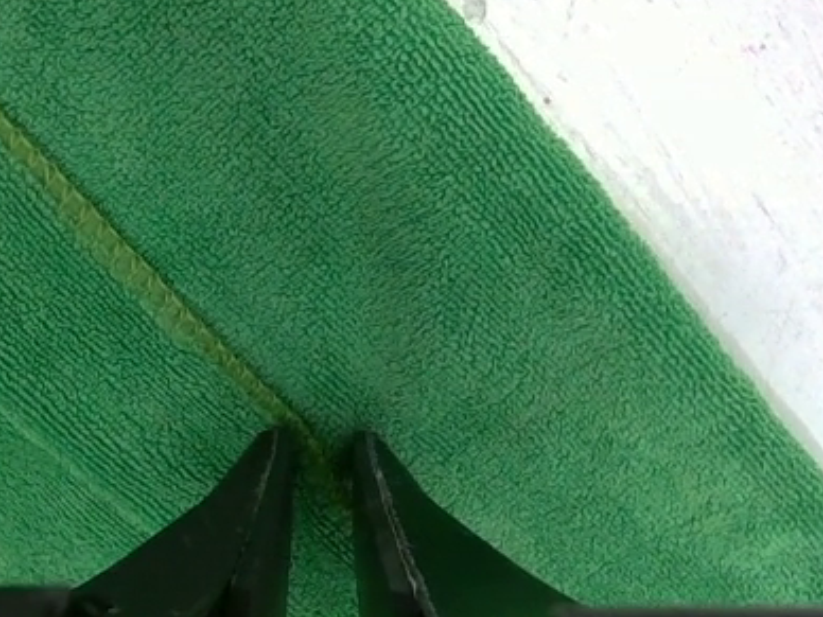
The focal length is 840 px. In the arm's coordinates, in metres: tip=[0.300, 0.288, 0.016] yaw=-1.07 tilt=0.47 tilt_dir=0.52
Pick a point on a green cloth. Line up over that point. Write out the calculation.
Green cloth: pixel (73, 157)
Where the gripper would land: (321, 437)
Offset right in the image: about -0.039 m
Offset up in the image: about 0.052 m
Image right, in the arm's axes = (cos(yaw), sin(yaw)) = (cos(-1.07), sin(-1.07)) = (0.480, -0.877)
Image up, in the arm's axes = (-sin(yaw), cos(yaw)) = (0.877, 0.480)
Move = offset right * image right + offset up * image up = -0.039 * (0.480, -0.877) + 0.052 * (0.877, 0.480) = (0.027, 0.059) m
New position = tip + move = (0.300, 0.288) + (0.027, 0.059) = (0.327, 0.347) m
Distance to move = sqrt(0.027^2 + 0.059^2) = 0.065 m
Lined up to begin with (within 0.02 m)? 0.065 >= 0.02, so no
